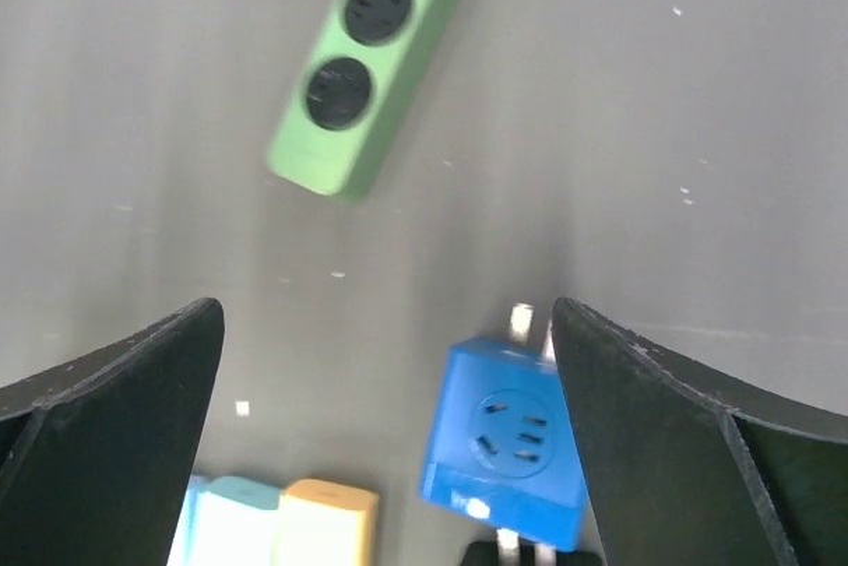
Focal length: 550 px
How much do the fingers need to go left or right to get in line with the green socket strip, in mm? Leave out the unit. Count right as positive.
-14
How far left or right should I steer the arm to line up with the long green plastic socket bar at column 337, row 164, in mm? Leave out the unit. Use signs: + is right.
-26
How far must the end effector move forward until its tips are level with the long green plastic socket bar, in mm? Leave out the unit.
114
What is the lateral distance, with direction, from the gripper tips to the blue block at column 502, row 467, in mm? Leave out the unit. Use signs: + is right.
+40
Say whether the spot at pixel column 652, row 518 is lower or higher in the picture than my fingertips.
lower
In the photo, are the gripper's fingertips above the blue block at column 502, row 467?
yes
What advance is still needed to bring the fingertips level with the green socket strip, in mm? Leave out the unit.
146
